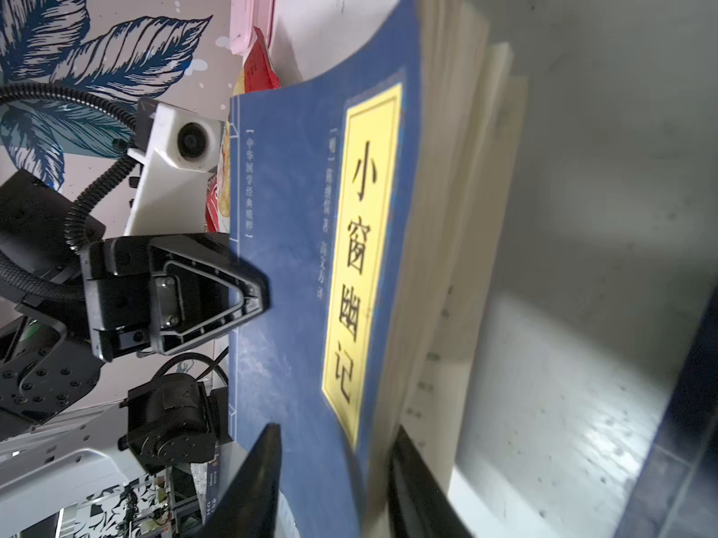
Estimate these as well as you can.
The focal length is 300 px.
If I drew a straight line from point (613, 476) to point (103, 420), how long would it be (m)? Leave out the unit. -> 0.412
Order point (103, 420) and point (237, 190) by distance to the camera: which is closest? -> point (237, 190)
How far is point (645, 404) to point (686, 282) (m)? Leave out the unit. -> 0.039
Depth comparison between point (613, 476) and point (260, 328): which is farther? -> point (260, 328)
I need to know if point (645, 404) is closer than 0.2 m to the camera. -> yes
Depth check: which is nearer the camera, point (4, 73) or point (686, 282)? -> point (686, 282)
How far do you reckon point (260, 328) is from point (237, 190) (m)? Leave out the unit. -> 0.069
